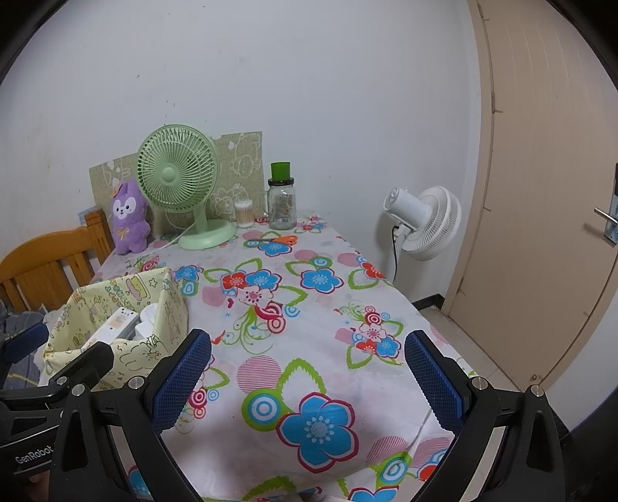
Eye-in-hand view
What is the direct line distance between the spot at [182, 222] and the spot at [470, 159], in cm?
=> 129.0cm.
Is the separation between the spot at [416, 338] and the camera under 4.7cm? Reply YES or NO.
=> NO.
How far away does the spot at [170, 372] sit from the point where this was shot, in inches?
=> 2.8in.
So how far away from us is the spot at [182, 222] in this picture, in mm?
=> 681mm.
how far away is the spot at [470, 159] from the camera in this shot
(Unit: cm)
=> 89.2cm.
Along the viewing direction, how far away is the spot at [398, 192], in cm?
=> 71.4cm.
